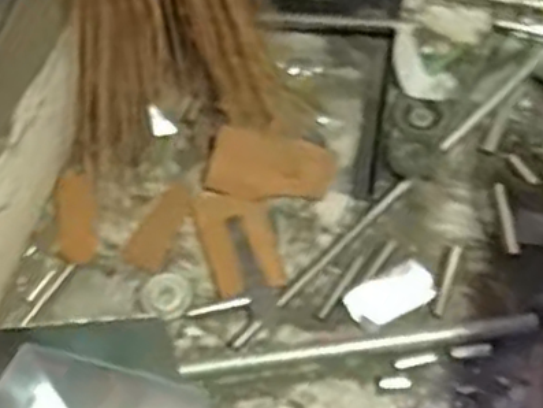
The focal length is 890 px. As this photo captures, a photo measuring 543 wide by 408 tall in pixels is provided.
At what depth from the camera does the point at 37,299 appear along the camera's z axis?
105.1cm

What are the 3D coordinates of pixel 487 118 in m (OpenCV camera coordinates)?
(0.286, -0.113, 1.186)

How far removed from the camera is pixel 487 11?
128.3 centimetres

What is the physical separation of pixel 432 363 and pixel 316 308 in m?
0.15

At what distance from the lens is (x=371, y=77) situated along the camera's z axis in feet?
3.98

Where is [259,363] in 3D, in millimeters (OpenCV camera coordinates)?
(-14, 187, 1040)

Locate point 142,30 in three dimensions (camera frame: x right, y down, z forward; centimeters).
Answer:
(-15.0, -20.1, 104.2)

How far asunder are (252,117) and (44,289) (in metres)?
0.33

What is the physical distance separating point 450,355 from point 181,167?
1.360 ft

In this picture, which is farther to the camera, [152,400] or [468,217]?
[468,217]

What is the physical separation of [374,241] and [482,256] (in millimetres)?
133

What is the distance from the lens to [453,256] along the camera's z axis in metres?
1.10

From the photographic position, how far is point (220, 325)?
3.466 ft

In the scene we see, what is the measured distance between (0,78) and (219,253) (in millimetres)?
327

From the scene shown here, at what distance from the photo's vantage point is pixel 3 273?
1.06 m

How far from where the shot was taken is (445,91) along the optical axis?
47.60 inches

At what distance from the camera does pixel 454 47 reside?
1242 millimetres

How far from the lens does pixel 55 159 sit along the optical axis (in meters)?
1.11

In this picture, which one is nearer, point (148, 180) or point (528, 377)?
point (528, 377)

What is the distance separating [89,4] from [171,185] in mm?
249
